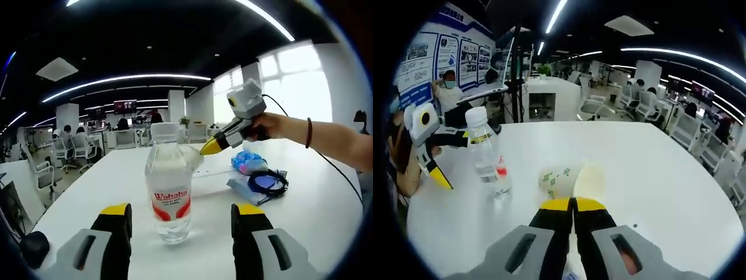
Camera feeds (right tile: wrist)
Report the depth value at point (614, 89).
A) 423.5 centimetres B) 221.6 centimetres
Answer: A) 423.5 centimetres
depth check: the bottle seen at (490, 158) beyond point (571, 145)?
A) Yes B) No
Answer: B) No
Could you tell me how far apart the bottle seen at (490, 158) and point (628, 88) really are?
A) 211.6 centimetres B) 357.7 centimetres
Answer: B) 357.7 centimetres
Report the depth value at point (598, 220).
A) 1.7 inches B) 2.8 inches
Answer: B) 2.8 inches
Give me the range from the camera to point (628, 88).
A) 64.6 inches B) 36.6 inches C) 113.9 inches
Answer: C) 113.9 inches
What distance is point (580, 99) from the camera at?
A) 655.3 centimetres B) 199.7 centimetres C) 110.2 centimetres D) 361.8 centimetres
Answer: B) 199.7 centimetres
